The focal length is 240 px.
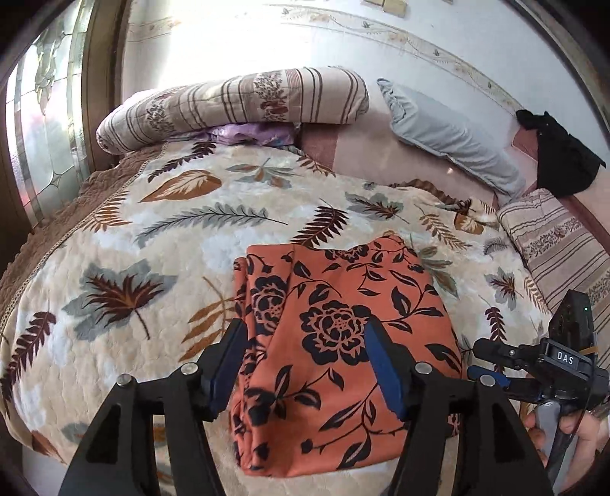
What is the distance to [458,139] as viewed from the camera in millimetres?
486

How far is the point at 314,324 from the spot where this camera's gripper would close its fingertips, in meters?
0.080

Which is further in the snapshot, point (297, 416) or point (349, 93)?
point (349, 93)

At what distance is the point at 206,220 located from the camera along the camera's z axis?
35.0 centimetres

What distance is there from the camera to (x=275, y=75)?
39.1 centimetres

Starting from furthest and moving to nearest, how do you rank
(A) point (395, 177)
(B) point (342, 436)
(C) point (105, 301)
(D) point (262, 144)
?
1. (A) point (395, 177)
2. (D) point (262, 144)
3. (C) point (105, 301)
4. (B) point (342, 436)

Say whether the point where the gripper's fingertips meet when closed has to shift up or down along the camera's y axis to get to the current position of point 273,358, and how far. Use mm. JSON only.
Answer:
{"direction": "down", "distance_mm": 44}

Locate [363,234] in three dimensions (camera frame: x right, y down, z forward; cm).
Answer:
(10.8, -4.9, 41.3)

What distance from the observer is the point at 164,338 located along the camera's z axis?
20.0cm

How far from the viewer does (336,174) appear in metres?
0.578

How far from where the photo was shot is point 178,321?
21.9cm

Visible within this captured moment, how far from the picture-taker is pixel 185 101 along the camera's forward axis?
15.31 inches

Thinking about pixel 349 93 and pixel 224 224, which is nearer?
pixel 224 224

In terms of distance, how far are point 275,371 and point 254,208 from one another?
29.9 cm

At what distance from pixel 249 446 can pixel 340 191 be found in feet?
1.689

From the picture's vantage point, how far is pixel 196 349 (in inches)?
7.94

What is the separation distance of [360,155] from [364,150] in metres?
0.020

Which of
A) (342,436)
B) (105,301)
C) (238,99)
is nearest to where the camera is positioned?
(342,436)

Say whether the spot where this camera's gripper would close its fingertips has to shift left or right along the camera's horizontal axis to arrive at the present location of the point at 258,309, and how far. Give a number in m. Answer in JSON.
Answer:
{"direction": "left", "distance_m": 0.041}

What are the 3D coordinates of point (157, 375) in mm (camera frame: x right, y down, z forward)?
(-138, 107, 170)

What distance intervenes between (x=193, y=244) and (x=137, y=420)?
0.955ft

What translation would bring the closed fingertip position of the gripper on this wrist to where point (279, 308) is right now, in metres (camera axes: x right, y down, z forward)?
(-0.022, 0.008, 0.082)

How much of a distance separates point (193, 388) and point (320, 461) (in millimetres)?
133

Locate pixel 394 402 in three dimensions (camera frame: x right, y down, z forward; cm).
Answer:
(3.2, 5.0, 6.8)

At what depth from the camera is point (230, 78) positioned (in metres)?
0.401

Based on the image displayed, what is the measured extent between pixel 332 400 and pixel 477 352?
0.133 meters
